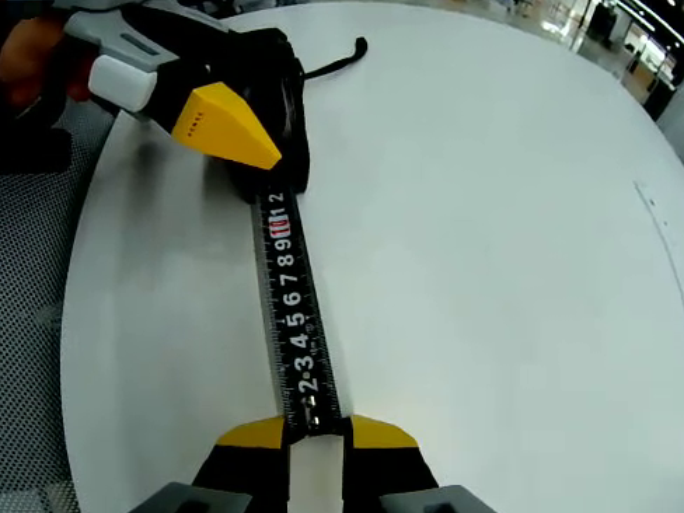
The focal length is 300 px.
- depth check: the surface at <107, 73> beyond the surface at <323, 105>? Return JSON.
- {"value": false}
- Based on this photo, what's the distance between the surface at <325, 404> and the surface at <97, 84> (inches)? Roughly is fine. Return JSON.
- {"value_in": 7}
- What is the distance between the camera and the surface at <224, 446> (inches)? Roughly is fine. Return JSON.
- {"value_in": 3}
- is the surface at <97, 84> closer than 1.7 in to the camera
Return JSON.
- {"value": false}
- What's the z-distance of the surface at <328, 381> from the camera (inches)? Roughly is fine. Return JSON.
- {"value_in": 4}
